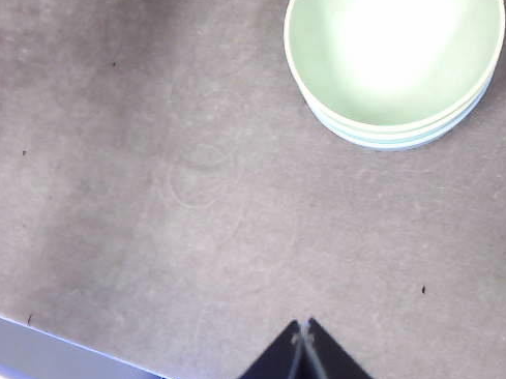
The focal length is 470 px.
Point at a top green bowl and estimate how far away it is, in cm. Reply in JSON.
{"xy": [384, 62], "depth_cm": 37.7}
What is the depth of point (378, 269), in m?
0.36
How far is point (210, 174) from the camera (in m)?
0.41
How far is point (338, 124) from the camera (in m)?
0.32
